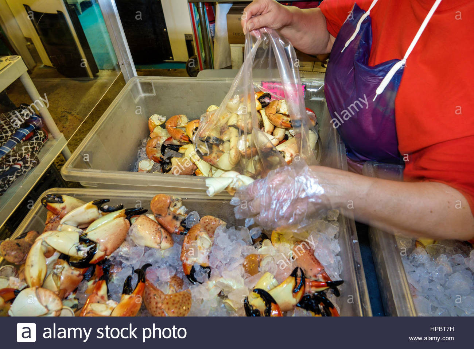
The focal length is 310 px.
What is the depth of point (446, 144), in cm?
40.4
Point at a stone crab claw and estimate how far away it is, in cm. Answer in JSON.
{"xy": [104, 235], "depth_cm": 47.7}
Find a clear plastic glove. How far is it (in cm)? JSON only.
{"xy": [282, 197], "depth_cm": 45.1}
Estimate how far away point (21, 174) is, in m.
0.68
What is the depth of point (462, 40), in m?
0.42
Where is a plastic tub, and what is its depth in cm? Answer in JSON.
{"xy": [224, 211], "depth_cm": 55.8}
